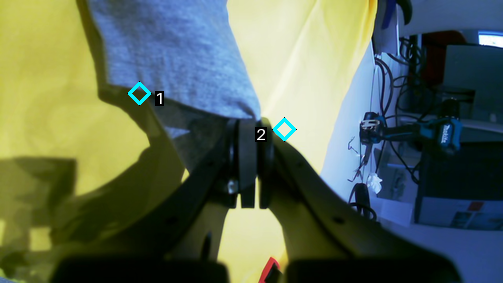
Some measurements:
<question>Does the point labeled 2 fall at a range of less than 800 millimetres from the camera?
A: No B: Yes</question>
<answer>B</answer>
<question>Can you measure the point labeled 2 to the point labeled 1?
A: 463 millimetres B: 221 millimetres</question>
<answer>B</answer>
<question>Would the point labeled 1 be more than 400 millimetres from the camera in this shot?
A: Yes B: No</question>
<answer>B</answer>
